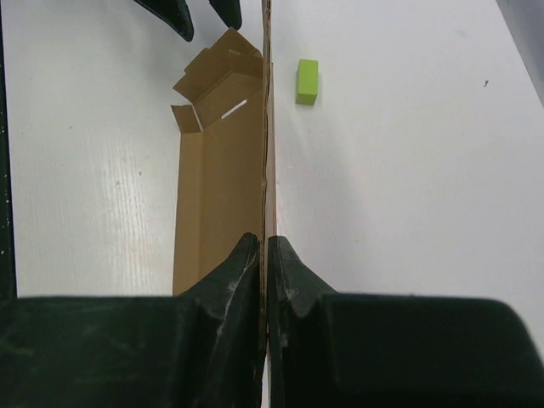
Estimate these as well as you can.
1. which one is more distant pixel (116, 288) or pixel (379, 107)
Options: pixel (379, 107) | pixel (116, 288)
pixel (379, 107)
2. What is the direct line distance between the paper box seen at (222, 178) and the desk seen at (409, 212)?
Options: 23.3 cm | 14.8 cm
23.3 cm
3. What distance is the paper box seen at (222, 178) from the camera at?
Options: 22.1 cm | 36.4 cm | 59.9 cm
36.4 cm
